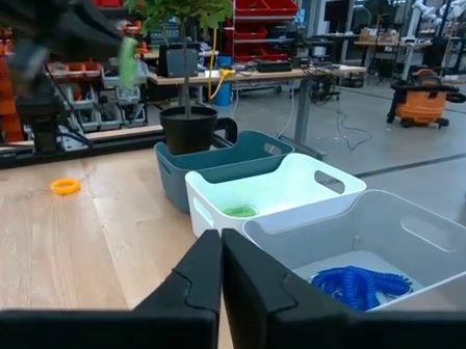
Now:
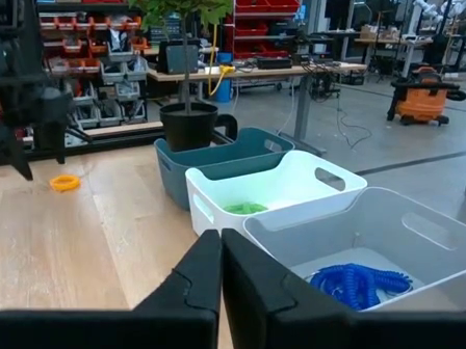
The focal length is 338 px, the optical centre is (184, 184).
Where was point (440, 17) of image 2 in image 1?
[439, 19]
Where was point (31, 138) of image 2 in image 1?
[32, 142]
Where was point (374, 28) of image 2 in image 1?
[374, 31]
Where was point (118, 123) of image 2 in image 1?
[118, 126]
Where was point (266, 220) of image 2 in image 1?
[266, 223]
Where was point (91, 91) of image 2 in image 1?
[91, 95]
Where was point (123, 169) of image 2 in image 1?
[123, 173]
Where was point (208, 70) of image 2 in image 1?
[208, 73]
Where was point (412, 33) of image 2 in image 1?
[411, 36]
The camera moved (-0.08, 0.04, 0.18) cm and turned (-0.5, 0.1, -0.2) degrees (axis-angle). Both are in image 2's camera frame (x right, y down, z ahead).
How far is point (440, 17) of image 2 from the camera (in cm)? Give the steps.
Same point in image 1: (439, 19)
Lens distortion: small
With the camera's turn undone = (439, 19) rotated by (0.5, -0.1, 0.2) degrees = (440, 16)
Disparity in y = 16 - 17 = -1 px, too small to triangulate
Depth by eye ~ 480.1 cm
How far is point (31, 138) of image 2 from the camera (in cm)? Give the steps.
Same point in image 1: (32, 142)
Lens distortion: small
With the camera's turn undone = (32, 142) rotated by (0.5, -0.1, 0.2) degrees = (31, 138)
Disparity in x = 31 - 31 = 0 px, too small to triangulate
Depth by eye ~ 73.1 cm
